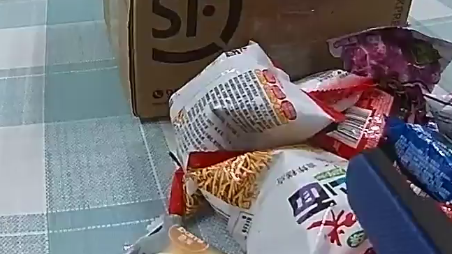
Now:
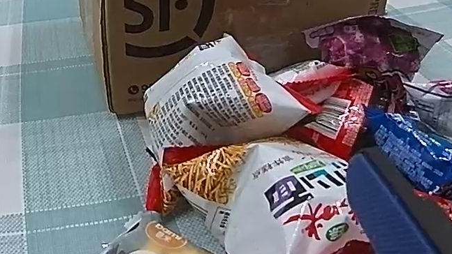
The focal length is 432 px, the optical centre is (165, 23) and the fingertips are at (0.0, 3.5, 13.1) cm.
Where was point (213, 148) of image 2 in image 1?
[238, 153]
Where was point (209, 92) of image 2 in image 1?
[236, 98]
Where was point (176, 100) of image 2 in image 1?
[202, 105]
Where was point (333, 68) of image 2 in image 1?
[356, 77]
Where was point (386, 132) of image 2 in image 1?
[406, 142]
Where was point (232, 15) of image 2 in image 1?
[259, 22]
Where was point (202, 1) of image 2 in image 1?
[229, 8]
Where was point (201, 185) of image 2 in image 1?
[225, 189]
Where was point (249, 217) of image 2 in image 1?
[272, 222]
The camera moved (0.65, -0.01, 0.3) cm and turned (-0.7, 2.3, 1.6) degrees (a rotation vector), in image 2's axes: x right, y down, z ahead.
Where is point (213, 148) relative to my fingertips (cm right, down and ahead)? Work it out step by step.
Match in image 1: (238, 153)
Lens distortion: too large to triangulate
Estimated depth: about 23.2 cm
Right of the camera: about 2.7 cm
Down from the camera: about 7.0 cm
Offset = (right, down, depth) - fingertips = (2.7, 7.0, 23.2) - (0.0, 3.5, 13.1) = (2.7, 3.5, 10.1) cm
Between the fingers? no
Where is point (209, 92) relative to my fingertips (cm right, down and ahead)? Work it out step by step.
Match in image 1: (236, 98)
Lens distortion: small
With the camera's turn undone = (236, 98) rotated by (0.7, -2.3, -1.6) degrees = (220, 90)
Shift in x = 220 - 209 = 11 px
Pixels from centre = 220 - 165 = 55 px
Depth = (focal length * move right - pixels from centre * move ahead) / shift = (432 * 0.65 - 55 * 0.3) / 11 = (280.8 - 16.5) / 11 = 264.3 / 11 = 24.0 cm
Right of the camera = (x - centre x) * depth / focal length = (209 - 165) * 24.0 / 432 = 2.4 cm
Down from the camera = (y - centre y) * depth / focal length = (92 - 23) * 24.0 / 432 = 3.8 cm
Offset = (right, down, depth) - fingertips = (2.4, 3.8, 24.0) - (0.0, 3.5, 13.1) = (2.4, 0.3, 10.9) cm
Between the fingers? no
